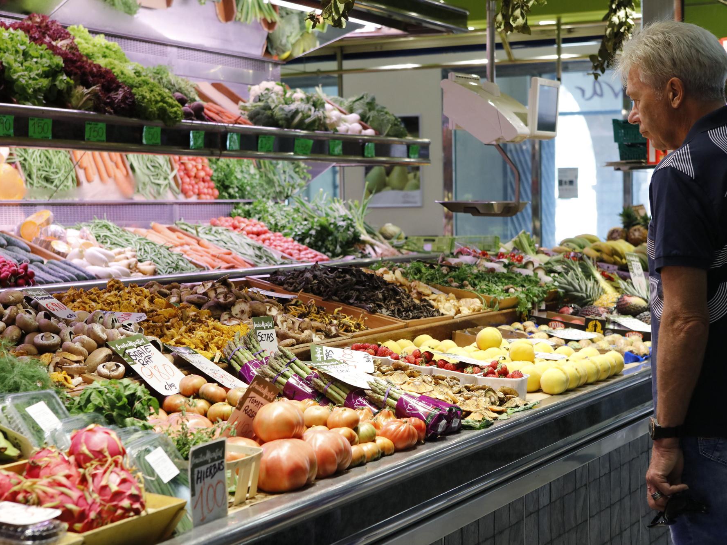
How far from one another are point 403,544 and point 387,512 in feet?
0.41

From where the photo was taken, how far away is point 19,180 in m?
5.33

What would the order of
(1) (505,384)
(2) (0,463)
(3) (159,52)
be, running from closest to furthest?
1. (2) (0,463)
2. (1) (505,384)
3. (3) (159,52)

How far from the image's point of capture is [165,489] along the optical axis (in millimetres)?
2029

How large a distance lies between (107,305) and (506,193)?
8757 mm

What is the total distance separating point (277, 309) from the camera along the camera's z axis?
13.6 feet

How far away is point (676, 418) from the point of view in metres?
2.26

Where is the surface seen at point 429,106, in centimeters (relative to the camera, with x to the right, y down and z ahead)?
(94, -237, 1125)

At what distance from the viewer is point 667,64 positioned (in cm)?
231

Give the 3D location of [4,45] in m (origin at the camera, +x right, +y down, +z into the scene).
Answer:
(-1.71, -1.08, 3.75)

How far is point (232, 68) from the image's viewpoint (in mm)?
6671

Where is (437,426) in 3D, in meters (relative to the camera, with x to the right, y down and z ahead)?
(0.26, 0.54, 2.76)

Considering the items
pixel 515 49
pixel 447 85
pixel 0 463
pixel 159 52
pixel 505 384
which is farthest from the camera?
pixel 515 49

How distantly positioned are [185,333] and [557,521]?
5.83 feet

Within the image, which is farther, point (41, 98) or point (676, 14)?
point (676, 14)

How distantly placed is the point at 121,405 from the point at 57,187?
11.8 ft

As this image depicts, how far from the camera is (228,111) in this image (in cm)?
578

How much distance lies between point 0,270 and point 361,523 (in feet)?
8.40

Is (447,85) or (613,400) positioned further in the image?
(447,85)

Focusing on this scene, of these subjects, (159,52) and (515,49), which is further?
(515,49)

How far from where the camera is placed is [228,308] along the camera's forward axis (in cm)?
406

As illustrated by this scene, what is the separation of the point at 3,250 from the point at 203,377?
2028 mm

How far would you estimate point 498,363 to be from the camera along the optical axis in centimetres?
357
